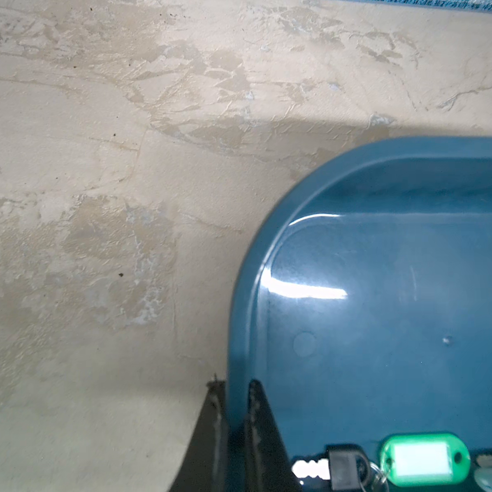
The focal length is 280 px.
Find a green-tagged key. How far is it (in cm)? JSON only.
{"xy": [423, 464], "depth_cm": 13.4}
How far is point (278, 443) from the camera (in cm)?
6.7
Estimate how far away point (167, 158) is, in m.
0.201
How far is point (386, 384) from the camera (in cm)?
13.8
